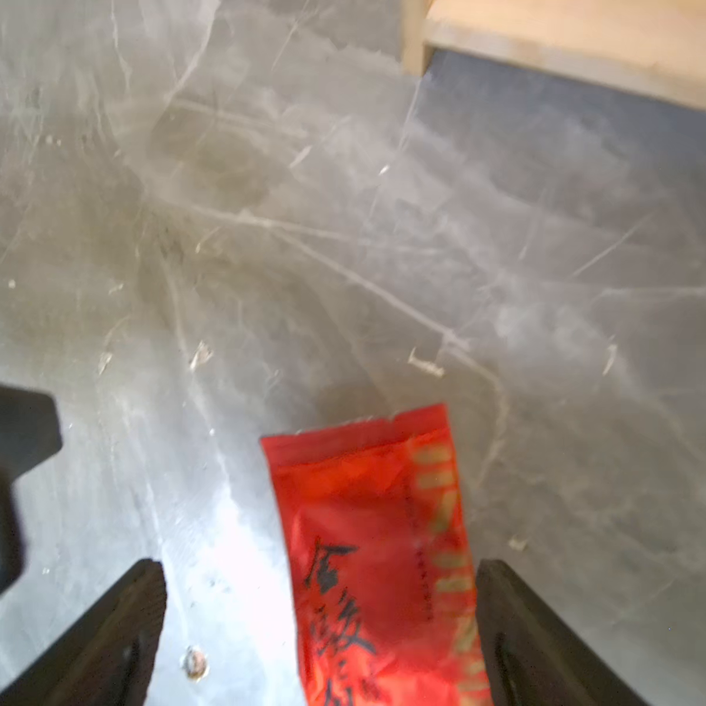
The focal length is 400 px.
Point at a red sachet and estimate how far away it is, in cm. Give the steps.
Position in the image: (365, 479)
Opposite edges: (292, 584), (469, 554)
Span in the image = √((469 − 292)² + (584 − 554)²) = 180 px
Physical span ≈ 5.0 cm
Depth = focal length × physical span / span in the image = 400 × 5.0 / 180 = 11.1 cm
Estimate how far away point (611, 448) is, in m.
0.13
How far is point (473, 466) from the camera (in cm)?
13.5
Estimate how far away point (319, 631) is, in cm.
11.2
